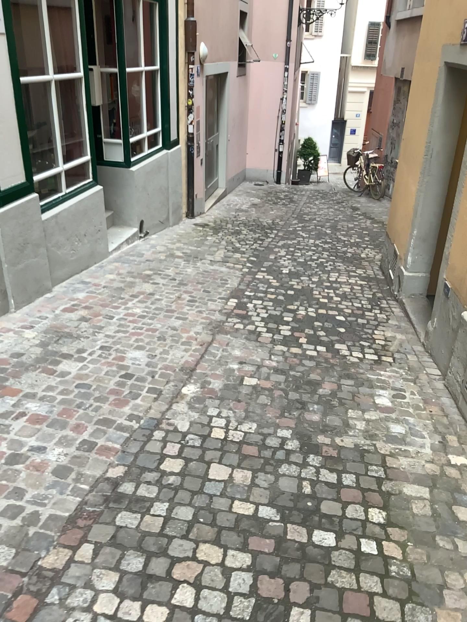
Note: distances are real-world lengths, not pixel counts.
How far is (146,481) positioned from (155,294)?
235 centimetres

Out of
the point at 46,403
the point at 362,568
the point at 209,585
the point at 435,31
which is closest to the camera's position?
the point at 209,585

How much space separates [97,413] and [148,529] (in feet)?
2.93

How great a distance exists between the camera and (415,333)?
164 inches

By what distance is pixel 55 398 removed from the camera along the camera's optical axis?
9.41 feet

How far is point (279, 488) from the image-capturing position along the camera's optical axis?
234 cm

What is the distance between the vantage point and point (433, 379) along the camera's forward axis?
3436mm

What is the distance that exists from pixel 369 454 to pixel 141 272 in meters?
2.97

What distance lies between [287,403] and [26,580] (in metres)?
1.66

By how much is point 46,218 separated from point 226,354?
1.97 meters

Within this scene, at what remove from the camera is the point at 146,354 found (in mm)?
3480

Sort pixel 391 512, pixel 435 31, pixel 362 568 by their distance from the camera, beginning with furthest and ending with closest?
pixel 435 31, pixel 391 512, pixel 362 568

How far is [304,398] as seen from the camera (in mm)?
3105

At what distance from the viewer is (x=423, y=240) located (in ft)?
15.3

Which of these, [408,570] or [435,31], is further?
[435,31]

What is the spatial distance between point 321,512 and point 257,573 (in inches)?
17.8

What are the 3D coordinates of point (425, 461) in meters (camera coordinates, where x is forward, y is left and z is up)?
(2.58, -0.96, -0.78)

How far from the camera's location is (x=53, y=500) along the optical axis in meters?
2.16

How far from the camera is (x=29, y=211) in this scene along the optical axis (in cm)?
395

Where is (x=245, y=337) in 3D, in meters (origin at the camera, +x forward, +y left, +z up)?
(3.85, -0.10, -0.25)

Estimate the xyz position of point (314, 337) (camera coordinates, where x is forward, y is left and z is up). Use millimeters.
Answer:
(3939, -618, -255)

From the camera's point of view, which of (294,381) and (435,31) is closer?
(294,381)

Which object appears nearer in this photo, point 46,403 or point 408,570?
point 408,570
